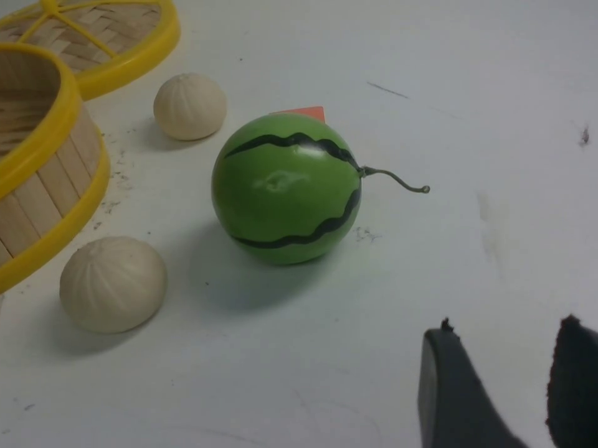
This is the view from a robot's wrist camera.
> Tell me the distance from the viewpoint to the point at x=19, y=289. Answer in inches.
About 12.5 inches
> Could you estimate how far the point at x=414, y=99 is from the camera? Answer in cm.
About 40.1 centimeters
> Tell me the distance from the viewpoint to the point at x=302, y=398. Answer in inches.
About 9.6 inches
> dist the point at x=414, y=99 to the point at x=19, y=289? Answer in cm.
About 28.2 centimeters
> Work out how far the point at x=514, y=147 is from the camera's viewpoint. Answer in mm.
About 348 millimeters
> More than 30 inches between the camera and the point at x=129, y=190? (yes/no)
No
